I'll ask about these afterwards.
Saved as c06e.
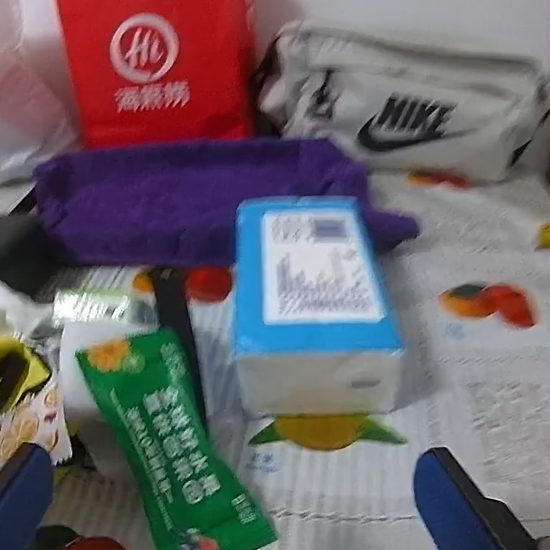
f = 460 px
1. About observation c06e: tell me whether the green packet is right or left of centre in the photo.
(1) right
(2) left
2
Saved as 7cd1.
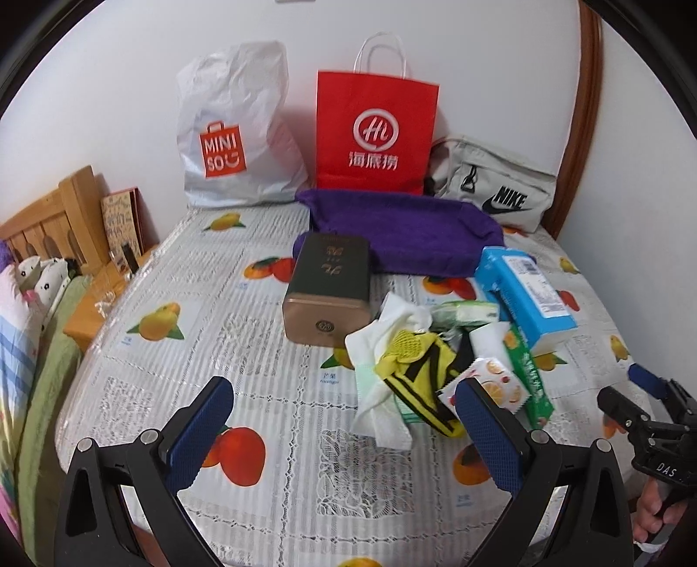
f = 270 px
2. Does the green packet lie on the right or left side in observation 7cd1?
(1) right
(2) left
1
